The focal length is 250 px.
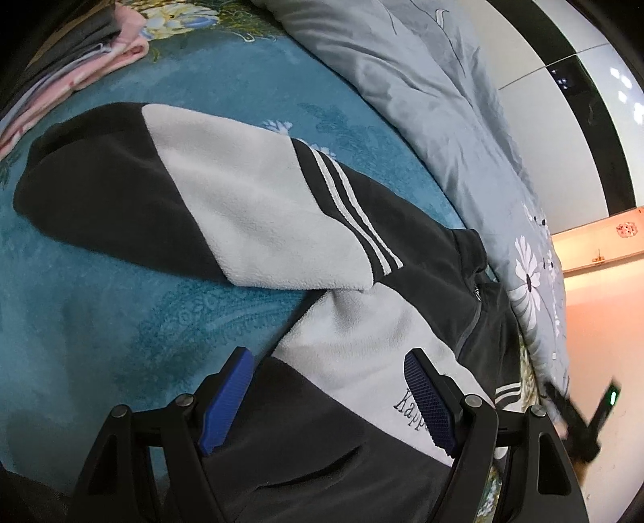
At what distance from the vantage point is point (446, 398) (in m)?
0.074

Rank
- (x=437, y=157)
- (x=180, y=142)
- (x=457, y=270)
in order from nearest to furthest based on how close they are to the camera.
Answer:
(x=180, y=142), (x=457, y=270), (x=437, y=157)

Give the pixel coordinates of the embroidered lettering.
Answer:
[411,408]

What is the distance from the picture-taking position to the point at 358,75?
0.959 feet

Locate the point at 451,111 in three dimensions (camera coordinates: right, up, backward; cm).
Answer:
(26.9, 36.6, -38.5)

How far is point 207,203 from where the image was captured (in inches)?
6.32

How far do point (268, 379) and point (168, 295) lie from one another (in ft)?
0.311

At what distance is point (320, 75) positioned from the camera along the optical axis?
28.3 cm

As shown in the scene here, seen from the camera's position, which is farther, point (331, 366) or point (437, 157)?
point (437, 157)

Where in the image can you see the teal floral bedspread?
(100, 322)

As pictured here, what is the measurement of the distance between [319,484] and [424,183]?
40.3 cm

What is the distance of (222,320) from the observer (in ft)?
0.564

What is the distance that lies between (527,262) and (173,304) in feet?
2.167

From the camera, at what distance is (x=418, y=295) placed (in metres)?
0.253

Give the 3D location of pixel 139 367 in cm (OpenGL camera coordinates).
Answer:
(-13.4, -6.1, -13.2)

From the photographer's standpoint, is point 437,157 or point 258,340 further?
point 437,157

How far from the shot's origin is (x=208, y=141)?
16.6 centimetres

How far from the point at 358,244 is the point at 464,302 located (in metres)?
0.195

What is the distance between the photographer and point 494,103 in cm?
52.7

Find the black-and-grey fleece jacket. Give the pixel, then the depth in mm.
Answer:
(305, 241), 184 mm
